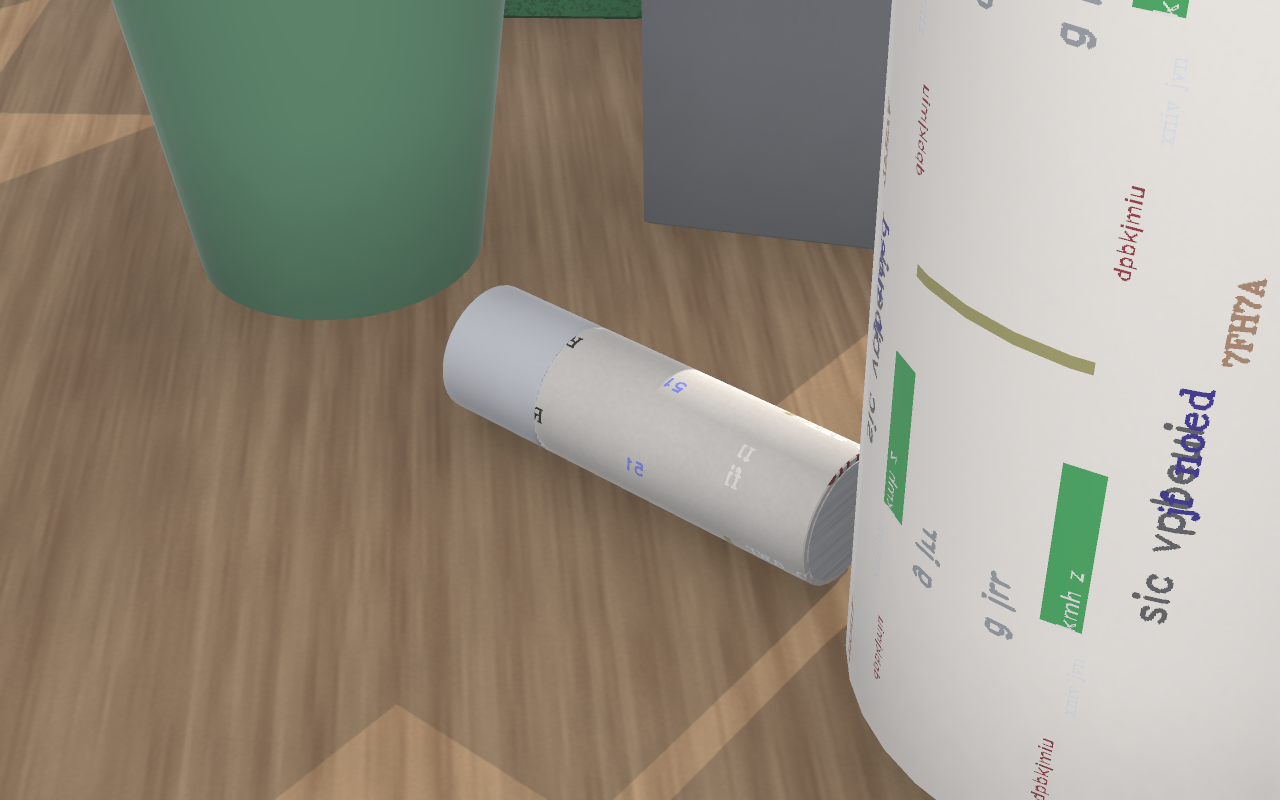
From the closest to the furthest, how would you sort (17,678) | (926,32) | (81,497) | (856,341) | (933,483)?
1. (926,32)
2. (933,483)
3. (17,678)
4. (81,497)
5. (856,341)

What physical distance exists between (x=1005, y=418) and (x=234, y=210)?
6.51 inches

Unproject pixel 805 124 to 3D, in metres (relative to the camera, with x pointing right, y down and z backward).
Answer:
(0.029, -0.049, -0.340)

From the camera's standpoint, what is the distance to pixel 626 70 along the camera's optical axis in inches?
16.24

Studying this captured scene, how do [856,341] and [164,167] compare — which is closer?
[856,341]

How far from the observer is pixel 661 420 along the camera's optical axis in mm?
280

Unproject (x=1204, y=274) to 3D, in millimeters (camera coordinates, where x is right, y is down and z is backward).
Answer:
(52, -12, -179)

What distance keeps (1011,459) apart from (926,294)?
19 mm

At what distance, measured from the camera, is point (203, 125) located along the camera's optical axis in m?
0.312

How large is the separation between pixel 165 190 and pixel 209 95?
7.1cm

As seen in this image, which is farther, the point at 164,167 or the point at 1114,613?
the point at 164,167

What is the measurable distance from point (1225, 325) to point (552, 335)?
13.2 centimetres

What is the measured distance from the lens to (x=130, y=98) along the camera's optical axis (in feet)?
1.327

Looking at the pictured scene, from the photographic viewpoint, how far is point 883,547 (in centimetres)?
23.0

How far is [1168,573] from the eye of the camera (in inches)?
7.87

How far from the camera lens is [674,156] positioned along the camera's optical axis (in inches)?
13.80

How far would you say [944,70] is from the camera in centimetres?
18.9

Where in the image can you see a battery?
(659, 430)
